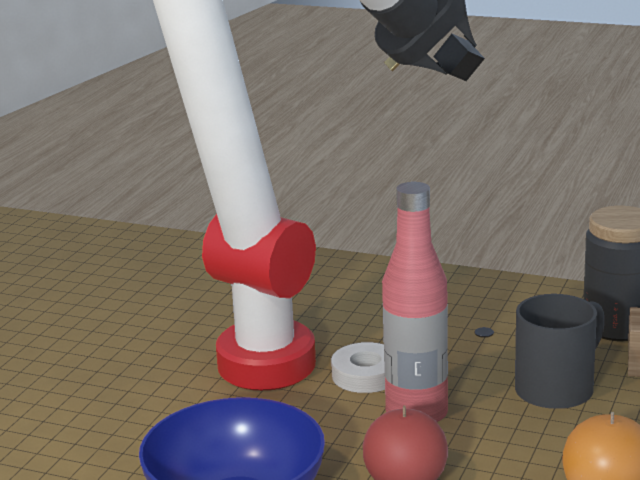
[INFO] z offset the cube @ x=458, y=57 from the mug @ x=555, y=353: 0.29 m
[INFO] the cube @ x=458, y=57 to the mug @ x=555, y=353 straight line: 0.44 m
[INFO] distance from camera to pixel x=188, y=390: 1.39 m
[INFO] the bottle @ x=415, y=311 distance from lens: 1.26 m
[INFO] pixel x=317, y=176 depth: 4.29 m
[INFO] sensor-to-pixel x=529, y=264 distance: 3.65 m
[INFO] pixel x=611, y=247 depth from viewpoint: 1.40 m
